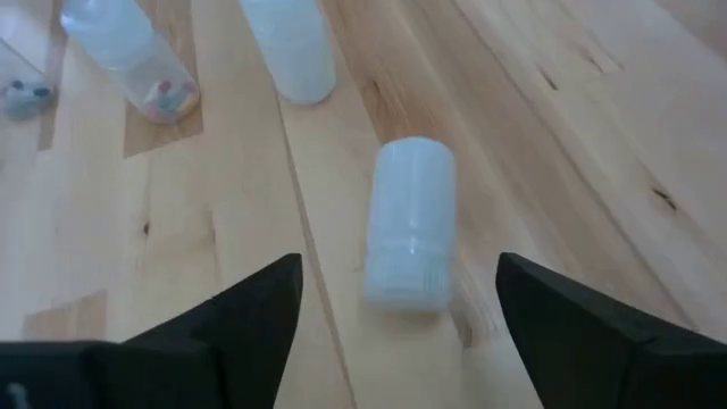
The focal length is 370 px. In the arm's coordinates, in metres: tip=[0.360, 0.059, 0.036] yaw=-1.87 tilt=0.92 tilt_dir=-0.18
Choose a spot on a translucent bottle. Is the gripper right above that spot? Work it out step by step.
Translucent bottle: at (410, 222)
Where the gripper would land: (408, 296)
Offset right in the picture ≈ 0.003 m
Offset up in the picture ≈ 0.024 m
Picture right, in the arm's axes = (cos(yaw), sin(yaw)) = (cos(-1.87), sin(-1.87)) = (-0.295, -0.956)
Picture up, in the arm's axes = (-sin(yaw), cos(yaw)) = (0.956, -0.295)
Move = offset right * picture right + offset up * picture up = 0.003 * (-0.295, -0.956) + 0.024 * (0.956, -0.295) = (0.022, -0.010) m
Goal = tip + move = (0.360, 0.059) + (0.022, -0.010) = (0.382, 0.049) m
Distance to move = sqrt(0.022^2 + (-0.010)^2) = 0.024 m
Lined up (within 0.02 m)? 0.024 >= 0.02, so no
